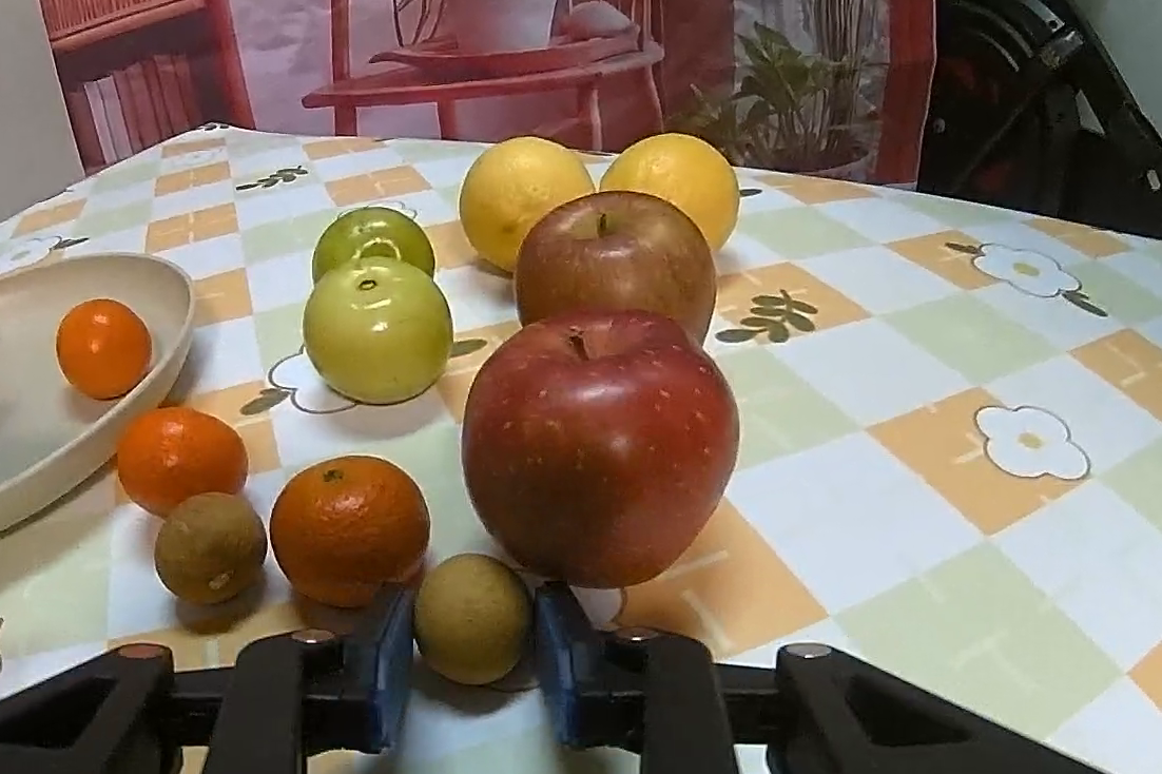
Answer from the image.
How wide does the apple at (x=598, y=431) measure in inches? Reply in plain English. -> A gripper closing on the apple at (x=598, y=431) needs an opening of about 2.3 inches.
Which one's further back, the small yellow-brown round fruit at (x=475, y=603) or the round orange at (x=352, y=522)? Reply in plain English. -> Between the small yellow-brown round fruit at (x=475, y=603) and the round orange at (x=352, y=522), the greater distance from the camera belongs to the round orange.
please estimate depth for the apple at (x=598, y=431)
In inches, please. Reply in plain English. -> The estimated depth of the apple at (x=598, y=431) from the camera is 5.8 inches.
